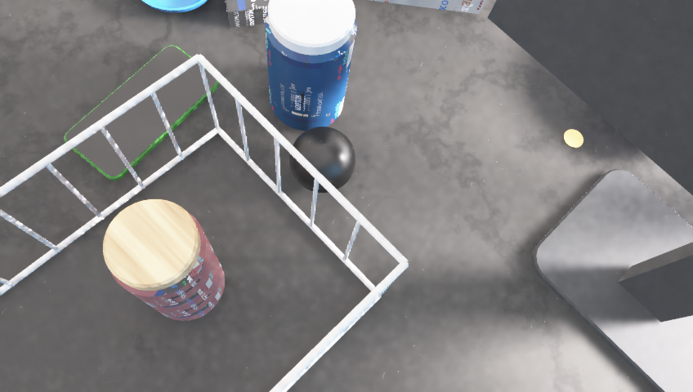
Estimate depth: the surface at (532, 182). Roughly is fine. 23 in
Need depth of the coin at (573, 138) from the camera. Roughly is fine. 24 in
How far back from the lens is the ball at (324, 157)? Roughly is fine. 20 in
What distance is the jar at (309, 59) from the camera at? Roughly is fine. 18 in
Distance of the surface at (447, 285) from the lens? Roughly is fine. 21 in
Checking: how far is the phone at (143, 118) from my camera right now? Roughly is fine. 22 in
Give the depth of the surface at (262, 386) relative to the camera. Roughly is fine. 19 in
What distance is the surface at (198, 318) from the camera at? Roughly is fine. 20 in
